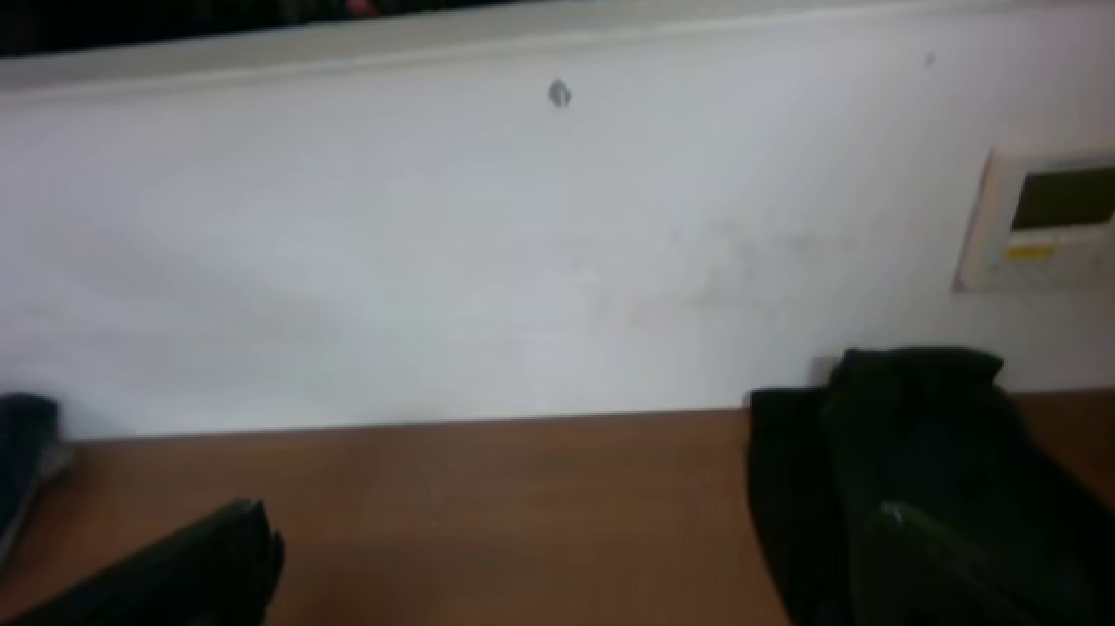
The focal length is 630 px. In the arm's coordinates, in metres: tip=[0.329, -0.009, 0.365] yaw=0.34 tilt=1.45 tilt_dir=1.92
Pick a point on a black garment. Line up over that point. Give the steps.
Black garment: pixel (938, 539)
Spot straight below the gripper: below the picture
Offset right in the picture ≈ 0.048 m
Offset up in the picture ≈ -0.012 m, after correcting for the viewing angle (in raw pixels, the point is above the landing spot)
Picture right, in the arm's axes = (cos(yaw), sin(yaw)) = (cos(0.34), sin(0.34)) = (0.943, 0.333)
Picture up, in the arm's axes = (-sin(yaw), cos(yaw)) = (-0.333, 0.943)
Move = offset right * picture right + offset up * picture up = 0.048 * (0.943, 0.333) + (-0.012) * (-0.333, 0.943) = (0.049, 0.005) m
Target = tip + move = (0.329, -0.009) + (0.049, 0.005) = (0.378, -0.004) m
Distance to move = sqrt(0.049^2 + 0.005^2) = 0.049 m
Lined up before moving (within 0.02 m)? 0.049 >= 0.02, so no
